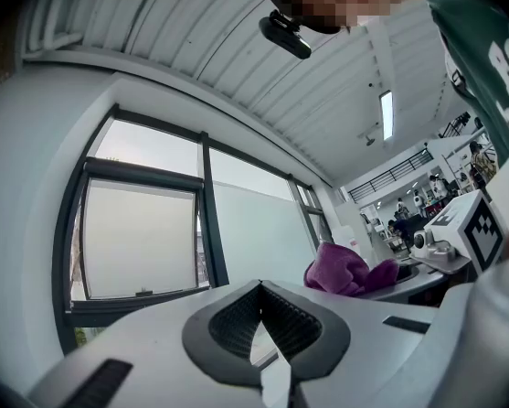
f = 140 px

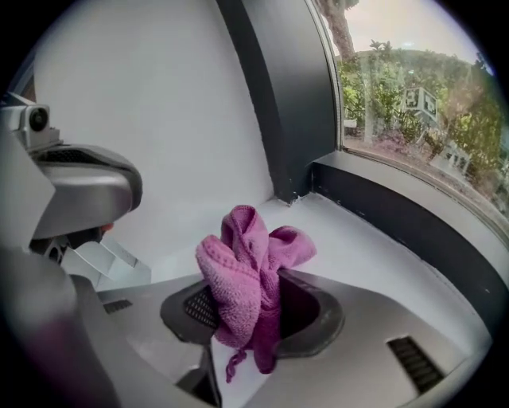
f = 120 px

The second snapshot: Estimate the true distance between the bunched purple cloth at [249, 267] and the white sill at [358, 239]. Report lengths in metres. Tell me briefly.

Around 0.12 m.

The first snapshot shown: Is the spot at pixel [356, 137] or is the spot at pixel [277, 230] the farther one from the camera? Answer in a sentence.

The spot at pixel [356, 137] is more distant.

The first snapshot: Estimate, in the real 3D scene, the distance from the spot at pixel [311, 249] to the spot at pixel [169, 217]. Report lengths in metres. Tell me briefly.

Roughly 1.90 m.

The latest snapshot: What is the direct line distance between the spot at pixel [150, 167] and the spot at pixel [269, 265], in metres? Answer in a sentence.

The distance is about 0.16 m.

